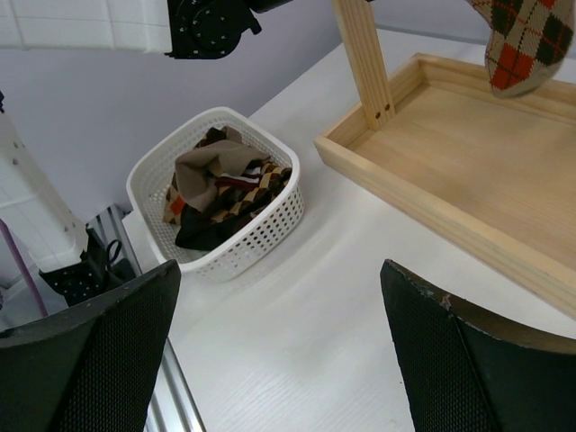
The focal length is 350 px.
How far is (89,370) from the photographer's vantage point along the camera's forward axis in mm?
80

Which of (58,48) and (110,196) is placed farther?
(110,196)

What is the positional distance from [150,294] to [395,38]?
78.9 centimetres

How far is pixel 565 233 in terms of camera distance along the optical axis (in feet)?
1.188

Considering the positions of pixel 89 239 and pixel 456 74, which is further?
pixel 456 74

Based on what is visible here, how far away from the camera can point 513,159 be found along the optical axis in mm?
440

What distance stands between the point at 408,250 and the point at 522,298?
0.414 feet

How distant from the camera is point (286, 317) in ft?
1.450

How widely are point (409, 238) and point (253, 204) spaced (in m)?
0.220

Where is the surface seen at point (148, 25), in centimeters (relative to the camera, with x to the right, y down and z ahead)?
(-12.4, -17.2, 31.1)

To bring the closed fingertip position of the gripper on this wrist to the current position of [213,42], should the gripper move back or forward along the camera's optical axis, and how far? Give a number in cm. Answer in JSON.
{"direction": "forward", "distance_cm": 18.4}

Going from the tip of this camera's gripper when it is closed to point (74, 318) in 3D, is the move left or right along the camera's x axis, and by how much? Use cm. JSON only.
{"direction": "left", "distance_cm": 4.9}

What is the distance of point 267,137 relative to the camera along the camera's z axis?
1.786 feet

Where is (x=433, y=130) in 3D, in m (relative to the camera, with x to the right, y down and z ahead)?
(0.218, -0.133, 0.526)

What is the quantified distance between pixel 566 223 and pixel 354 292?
23.7cm

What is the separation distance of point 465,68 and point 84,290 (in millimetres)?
631

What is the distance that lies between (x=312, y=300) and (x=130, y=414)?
35.2cm

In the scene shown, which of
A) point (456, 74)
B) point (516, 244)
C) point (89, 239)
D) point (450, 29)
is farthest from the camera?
point (450, 29)

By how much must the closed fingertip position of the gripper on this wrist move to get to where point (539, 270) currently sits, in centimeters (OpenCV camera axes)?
(22.9, 2.6, 16.3)

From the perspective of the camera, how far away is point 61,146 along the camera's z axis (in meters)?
0.682

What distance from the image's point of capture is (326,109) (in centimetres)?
68.0

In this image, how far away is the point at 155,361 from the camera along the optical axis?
0.393 ft

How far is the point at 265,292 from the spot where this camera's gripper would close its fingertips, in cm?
33.9

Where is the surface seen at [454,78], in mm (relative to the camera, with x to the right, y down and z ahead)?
(256, -215, 535)

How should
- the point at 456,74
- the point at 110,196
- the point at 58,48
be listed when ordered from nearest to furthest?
the point at 58,48
the point at 456,74
the point at 110,196

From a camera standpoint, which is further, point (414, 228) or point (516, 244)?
point (414, 228)

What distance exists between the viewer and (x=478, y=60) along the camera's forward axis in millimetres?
585
